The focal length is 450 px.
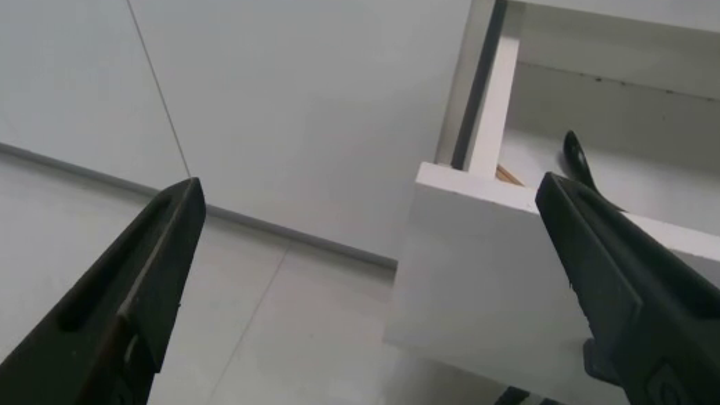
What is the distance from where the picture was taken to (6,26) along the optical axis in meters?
0.597

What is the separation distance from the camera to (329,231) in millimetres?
699

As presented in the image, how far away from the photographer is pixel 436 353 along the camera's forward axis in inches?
15.60

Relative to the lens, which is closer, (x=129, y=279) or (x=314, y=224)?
(x=129, y=279)

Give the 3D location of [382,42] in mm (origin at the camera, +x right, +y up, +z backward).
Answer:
(21, 161, -456)

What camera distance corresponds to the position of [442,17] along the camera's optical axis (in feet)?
1.383

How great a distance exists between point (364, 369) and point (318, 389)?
7.4 centimetres

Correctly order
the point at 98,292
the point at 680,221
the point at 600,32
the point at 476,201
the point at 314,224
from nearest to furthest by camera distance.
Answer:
the point at 98,292, the point at 476,201, the point at 680,221, the point at 600,32, the point at 314,224

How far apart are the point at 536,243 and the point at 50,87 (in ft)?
2.383

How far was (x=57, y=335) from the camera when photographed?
0.238ft

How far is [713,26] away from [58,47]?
73.1 centimetres

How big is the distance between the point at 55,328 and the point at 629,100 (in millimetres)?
653

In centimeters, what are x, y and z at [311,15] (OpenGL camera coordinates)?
(-5.0, 19.0, -45.8)

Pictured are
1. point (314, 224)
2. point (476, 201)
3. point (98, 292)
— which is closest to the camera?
point (98, 292)

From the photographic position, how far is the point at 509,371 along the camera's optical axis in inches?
15.09

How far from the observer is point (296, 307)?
73.9 cm

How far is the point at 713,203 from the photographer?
1.575 ft

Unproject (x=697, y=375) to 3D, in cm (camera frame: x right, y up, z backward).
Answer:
(5.4, -2.8, -7.3)

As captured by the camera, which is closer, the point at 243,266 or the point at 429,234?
the point at 429,234

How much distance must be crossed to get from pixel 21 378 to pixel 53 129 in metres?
0.829

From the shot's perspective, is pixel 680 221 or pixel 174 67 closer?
pixel 680 221

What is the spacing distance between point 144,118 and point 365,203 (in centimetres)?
34.6

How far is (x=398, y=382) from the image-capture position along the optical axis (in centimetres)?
66.8
